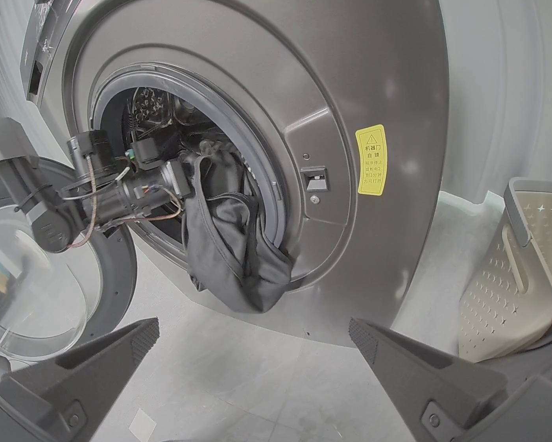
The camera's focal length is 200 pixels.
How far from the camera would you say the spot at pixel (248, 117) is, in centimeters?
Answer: Seen from the camera, the spot at pixel (248, 117) lies at a depth of 15.2 centimeters.
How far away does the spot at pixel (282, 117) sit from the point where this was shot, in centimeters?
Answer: Along the camera's viewing axis, the spot at pixel (282, 117) is 14.4 centimeters out.
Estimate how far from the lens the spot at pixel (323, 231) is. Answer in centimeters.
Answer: The estimated depth of the spot at pixel (323, 231) from the camera is 21.0 centimeters.
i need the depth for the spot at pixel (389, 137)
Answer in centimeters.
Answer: The camera sees the spot at pixel (389, 137) at a depth of 12.2 centimeters.
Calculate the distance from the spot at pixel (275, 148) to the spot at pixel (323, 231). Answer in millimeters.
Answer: The straight-line distance between the spot at pixel (275, 148) and the spot at pixel (323, 231) is 97 millimeters.
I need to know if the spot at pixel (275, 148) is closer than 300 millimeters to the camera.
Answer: yes
